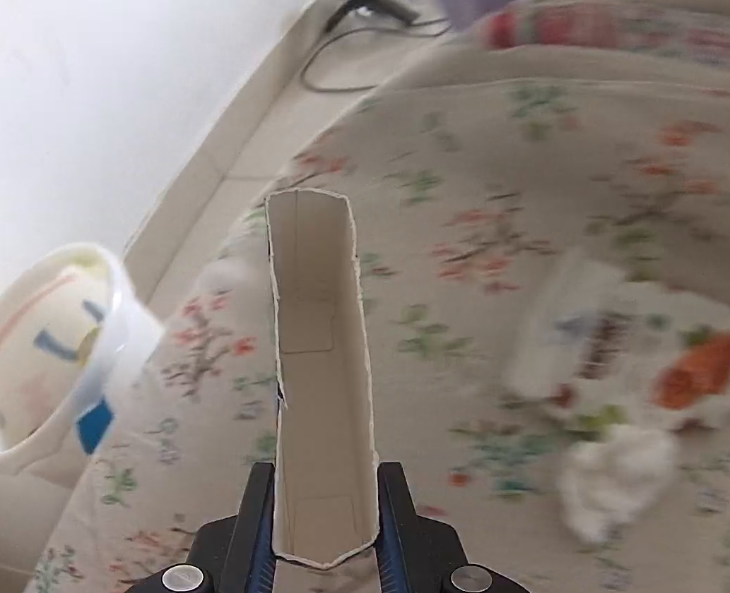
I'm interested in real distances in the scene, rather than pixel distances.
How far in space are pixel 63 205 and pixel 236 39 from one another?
47.9cm

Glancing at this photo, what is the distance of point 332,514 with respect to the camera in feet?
0.276

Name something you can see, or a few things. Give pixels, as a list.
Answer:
- floral bedspread [468,195]
- bin [44,357]
- open white cardboard box [324,357]
- white tissue [617,481]
- crumpled wrapper [638,350]

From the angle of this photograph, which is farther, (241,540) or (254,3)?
(254,3)

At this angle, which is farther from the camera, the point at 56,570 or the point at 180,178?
the point at 180,178

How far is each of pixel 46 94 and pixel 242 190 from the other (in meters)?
0.434

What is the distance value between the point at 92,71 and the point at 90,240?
257 millimetres

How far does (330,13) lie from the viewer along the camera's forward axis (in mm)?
1084

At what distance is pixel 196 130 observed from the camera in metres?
0.773

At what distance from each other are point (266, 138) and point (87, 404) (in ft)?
2.511

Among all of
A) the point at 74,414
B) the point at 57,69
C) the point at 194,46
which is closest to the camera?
the point at 74,414

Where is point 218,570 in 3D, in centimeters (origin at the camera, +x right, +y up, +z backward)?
(-2.4, -4.4, -6.5)

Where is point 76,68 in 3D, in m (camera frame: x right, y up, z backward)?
(-0.404, 0.338, -0.534)

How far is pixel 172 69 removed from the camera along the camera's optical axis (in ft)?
2.278

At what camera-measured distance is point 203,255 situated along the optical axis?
826 mm

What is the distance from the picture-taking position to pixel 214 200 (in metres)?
0.839

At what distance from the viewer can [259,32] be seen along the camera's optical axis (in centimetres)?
86.6

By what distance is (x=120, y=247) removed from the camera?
67.2 centimetres
